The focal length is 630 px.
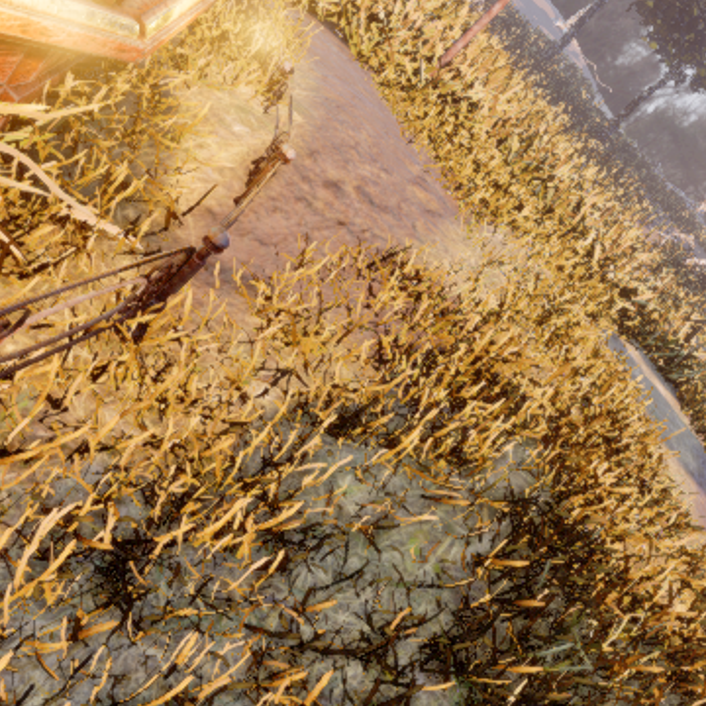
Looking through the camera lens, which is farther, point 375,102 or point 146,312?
point 375,102

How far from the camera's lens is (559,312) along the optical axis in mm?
7876

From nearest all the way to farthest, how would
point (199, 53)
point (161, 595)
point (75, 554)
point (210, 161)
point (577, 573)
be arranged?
point (75, 554), point (161, 595), point (577, 573), point (210, 161), point (199, 53)

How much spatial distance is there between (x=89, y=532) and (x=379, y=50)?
9335 mm

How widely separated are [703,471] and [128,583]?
9.45 m

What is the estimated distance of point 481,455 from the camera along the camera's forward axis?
16.4 ft

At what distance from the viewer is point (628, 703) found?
14.4 feet

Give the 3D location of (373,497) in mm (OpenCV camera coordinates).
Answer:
(176, 1050, 4594)

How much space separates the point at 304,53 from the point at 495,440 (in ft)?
20.7

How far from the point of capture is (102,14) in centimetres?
371

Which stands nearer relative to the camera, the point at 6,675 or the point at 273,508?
the point at 6,675

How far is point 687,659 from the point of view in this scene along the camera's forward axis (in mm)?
4740

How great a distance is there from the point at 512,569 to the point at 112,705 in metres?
2.59

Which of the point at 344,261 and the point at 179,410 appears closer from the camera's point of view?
the point at 179,410

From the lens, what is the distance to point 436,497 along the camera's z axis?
4.83 metres

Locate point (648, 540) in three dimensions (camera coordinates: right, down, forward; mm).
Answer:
(2759, 1743, 5554)

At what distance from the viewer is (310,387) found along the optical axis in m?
5.07

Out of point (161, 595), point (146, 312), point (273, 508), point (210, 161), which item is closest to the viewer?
point (161, 595)

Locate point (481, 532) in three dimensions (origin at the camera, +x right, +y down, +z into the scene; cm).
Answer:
(95, 131, 450)

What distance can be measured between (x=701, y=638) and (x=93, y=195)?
6082 mm

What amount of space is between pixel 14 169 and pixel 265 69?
3671 mm

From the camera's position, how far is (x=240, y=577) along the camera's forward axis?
383cm

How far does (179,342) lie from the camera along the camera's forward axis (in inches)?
187
